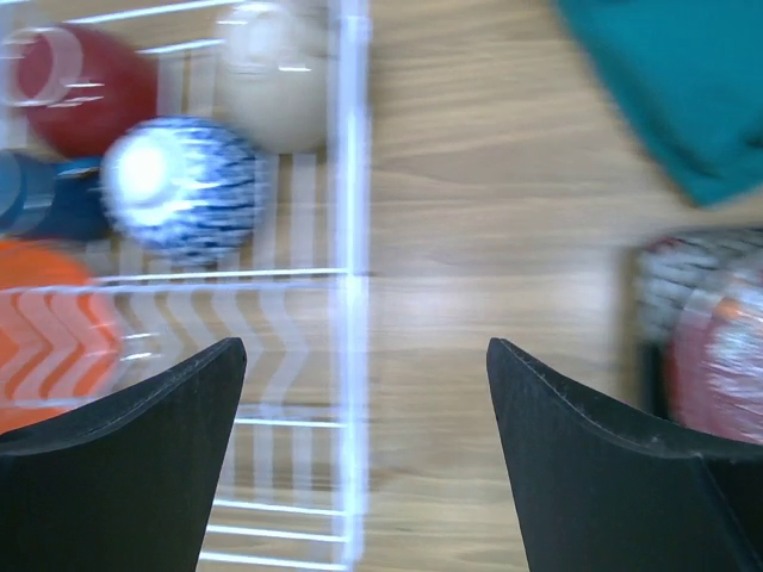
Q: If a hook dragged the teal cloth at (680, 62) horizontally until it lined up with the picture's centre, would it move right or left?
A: left
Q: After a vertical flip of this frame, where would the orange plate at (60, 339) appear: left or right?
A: left
